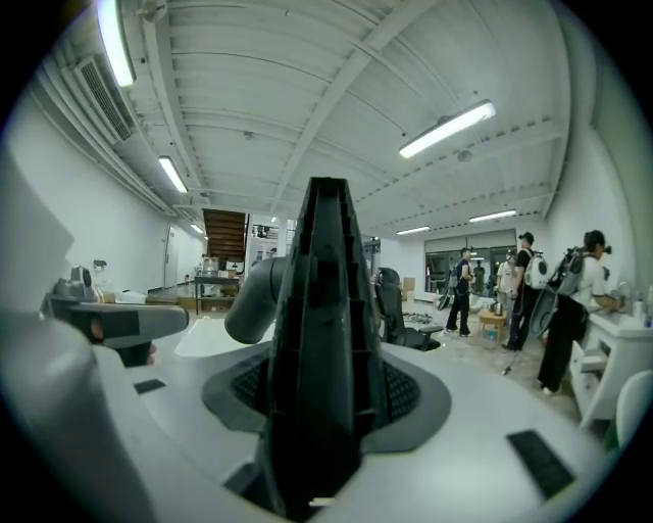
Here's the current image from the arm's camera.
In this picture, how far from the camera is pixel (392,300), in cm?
127.1
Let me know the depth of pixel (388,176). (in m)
2.524
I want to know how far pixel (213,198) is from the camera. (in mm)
3180
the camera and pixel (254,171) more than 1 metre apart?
Yes
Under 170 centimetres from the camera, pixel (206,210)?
No
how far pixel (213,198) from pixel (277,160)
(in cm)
224.2
